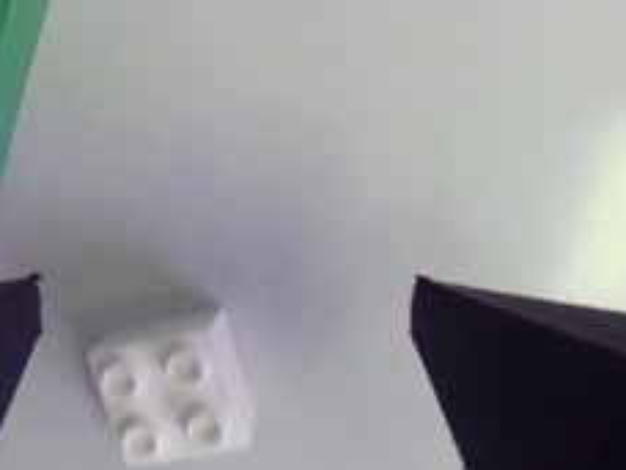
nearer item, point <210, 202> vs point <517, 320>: point <517, 320>
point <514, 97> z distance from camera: 0.15 m
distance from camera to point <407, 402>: 0.16 m
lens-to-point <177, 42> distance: 0.15 m
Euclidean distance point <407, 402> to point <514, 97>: 0.08 m
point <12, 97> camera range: 0.14 m
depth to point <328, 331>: 0.16 m
